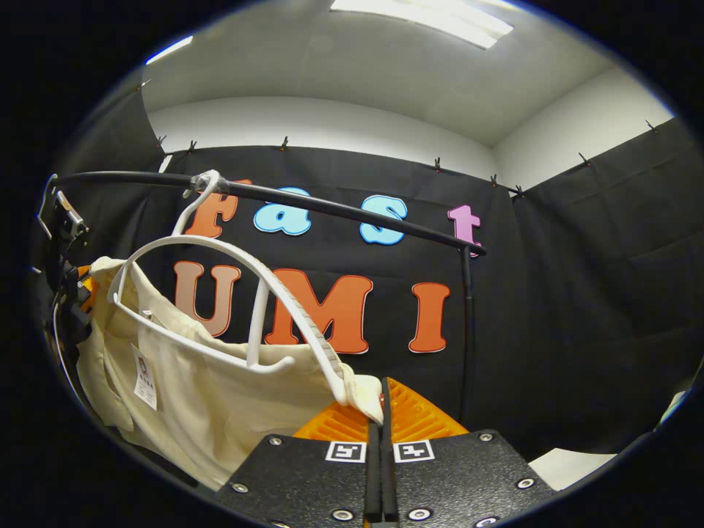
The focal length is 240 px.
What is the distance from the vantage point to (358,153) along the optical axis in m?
1.05

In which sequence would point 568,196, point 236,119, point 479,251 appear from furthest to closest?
point 236,119 → point 568,196 → point 479,251

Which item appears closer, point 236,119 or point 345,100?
point 236,119

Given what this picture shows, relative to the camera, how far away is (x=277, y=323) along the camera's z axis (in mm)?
813

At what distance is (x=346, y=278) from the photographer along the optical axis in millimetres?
899

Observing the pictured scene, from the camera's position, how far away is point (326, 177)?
0.98 m

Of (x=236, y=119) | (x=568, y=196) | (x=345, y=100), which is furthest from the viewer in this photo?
(x=345, y=100)

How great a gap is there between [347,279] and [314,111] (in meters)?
1.64

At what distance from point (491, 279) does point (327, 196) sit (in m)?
0.83

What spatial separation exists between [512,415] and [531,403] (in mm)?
115

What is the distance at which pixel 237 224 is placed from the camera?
88.2 centimetres

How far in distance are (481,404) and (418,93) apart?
99.74 inches

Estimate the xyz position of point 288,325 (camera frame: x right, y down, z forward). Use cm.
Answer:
(-23.6, 25.5, 81.3)

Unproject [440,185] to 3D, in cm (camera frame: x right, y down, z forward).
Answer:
(42.4, -44.3, 103.3)

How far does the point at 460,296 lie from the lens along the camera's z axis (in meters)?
0.91

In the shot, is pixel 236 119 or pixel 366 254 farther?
pixel 236 119

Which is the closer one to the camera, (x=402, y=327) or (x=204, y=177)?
(x=204, y=177)

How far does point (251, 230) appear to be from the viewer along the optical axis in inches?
34.87

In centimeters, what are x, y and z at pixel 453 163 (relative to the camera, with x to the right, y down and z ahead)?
(81.9, -96.2, 165.3)

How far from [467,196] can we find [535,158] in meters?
1.19

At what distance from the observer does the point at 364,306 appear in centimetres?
86.9

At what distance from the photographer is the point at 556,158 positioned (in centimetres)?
112.0

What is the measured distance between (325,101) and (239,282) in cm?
184.8
